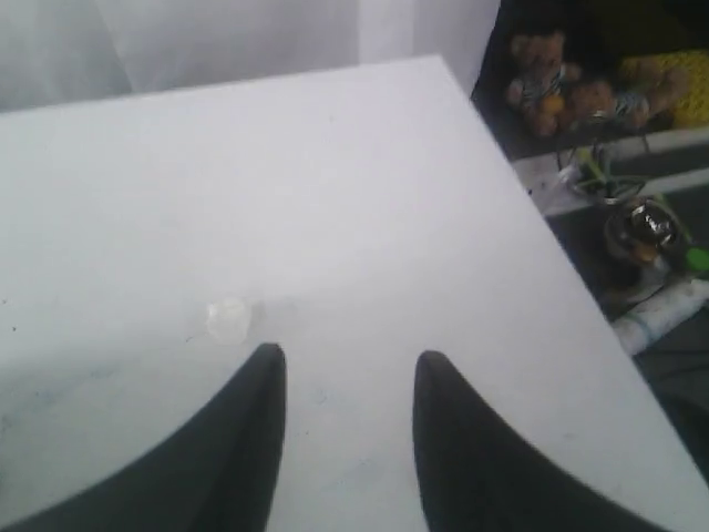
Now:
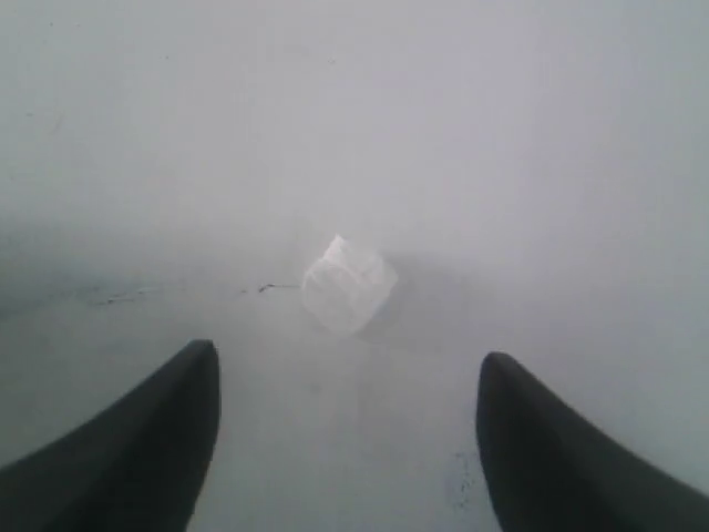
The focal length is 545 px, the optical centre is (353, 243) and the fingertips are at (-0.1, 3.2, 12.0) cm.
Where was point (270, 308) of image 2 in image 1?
[194, 347]
